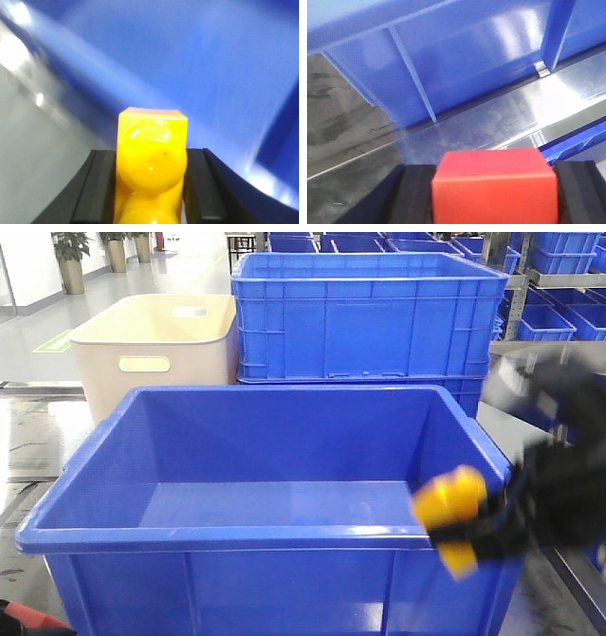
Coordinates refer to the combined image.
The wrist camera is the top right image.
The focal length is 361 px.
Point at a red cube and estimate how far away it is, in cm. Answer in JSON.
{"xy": [491, 212], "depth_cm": 9.7}
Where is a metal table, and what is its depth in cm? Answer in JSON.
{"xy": [336, 179], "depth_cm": 24.9}
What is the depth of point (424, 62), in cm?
20.3
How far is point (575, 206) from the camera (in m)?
0.09
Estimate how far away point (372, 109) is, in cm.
28.7
